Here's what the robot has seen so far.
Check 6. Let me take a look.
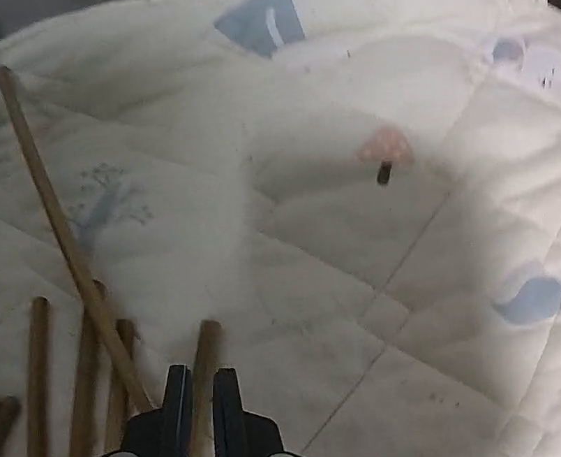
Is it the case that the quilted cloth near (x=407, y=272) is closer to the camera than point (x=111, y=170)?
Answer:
Yes.
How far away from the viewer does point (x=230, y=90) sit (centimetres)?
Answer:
21.8
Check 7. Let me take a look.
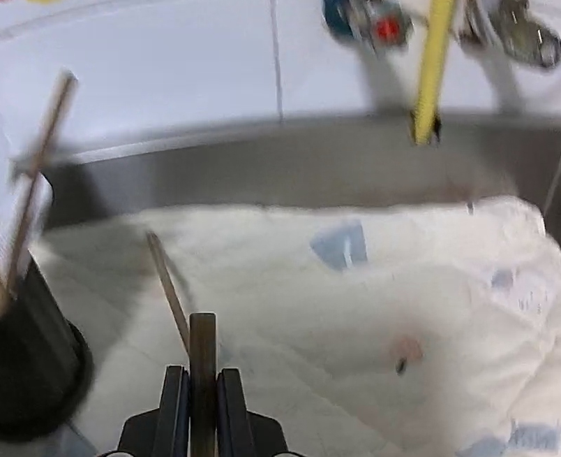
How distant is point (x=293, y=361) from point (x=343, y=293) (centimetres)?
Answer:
7.3
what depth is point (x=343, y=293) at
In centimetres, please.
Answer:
33.6
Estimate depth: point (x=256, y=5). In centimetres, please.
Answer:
28.2
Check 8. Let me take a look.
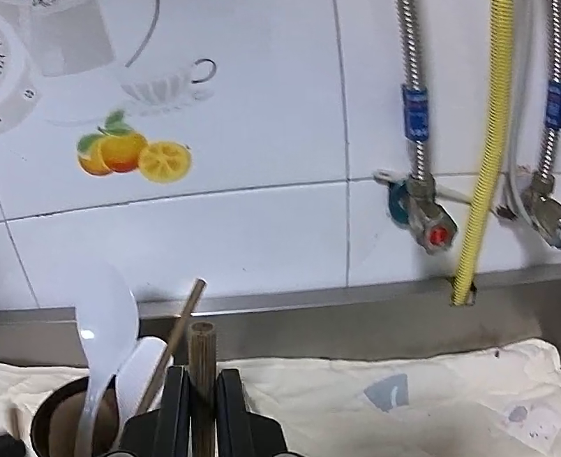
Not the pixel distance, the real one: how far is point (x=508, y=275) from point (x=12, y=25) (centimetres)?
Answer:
53.6
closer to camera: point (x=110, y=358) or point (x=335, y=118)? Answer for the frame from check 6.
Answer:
point (x=110, y=358)
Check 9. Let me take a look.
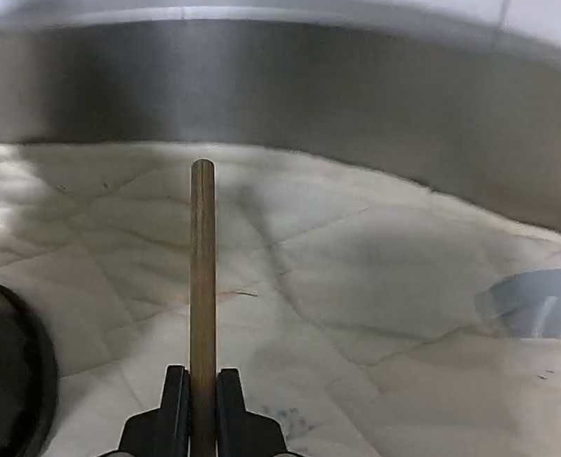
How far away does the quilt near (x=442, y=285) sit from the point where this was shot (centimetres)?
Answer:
17.4
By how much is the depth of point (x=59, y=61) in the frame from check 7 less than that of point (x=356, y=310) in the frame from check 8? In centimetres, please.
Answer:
12.8
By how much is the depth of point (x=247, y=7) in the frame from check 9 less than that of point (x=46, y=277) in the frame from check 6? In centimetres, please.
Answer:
3.7
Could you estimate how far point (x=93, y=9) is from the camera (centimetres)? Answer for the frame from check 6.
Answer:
21.0
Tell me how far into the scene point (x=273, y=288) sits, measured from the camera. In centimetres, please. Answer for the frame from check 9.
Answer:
18.9
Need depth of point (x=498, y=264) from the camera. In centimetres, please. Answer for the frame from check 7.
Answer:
34.6
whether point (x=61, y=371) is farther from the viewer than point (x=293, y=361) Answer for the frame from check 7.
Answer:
No.
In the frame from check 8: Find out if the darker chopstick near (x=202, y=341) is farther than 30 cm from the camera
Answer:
No.
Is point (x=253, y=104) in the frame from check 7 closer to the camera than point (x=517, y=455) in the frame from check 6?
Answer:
No.
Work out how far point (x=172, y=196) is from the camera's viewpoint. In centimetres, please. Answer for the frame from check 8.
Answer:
36.9
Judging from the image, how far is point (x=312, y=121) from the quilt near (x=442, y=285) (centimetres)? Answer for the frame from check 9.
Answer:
8.7
